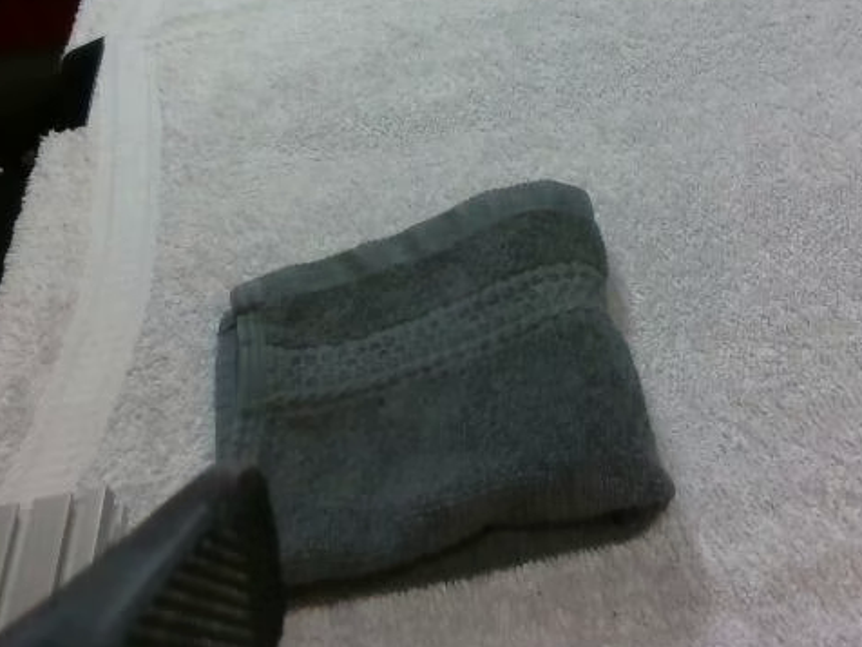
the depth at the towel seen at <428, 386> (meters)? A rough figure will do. 0.37 m.
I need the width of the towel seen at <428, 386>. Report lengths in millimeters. 139 mm.
